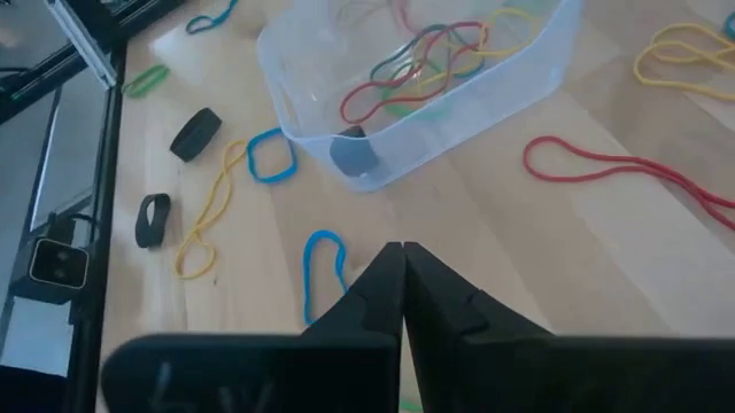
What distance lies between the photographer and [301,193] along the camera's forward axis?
0.306 meters

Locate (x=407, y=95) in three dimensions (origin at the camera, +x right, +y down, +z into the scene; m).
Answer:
(0.033, -0.091, 0.308)

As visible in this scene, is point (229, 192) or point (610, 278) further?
point (229, 192)

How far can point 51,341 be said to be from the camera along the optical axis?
1.084 ft

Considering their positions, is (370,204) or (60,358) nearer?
(370,204)

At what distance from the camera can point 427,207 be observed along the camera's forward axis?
0.257 metres

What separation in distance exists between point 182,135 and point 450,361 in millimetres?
379

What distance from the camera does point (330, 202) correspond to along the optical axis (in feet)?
0.951

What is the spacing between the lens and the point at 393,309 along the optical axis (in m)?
0.067

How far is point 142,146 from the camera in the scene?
0.433m

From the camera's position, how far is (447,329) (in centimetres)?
6.8

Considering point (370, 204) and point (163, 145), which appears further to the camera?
point (163, 145)

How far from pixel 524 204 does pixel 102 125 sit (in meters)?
0.525

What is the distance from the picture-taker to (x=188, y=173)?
37.5 cm

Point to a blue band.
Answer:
(323, 266)

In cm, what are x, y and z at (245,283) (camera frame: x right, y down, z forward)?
(-9.3, 5.9, 28.4)

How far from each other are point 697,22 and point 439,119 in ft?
0.607

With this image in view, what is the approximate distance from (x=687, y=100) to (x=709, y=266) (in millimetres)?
106
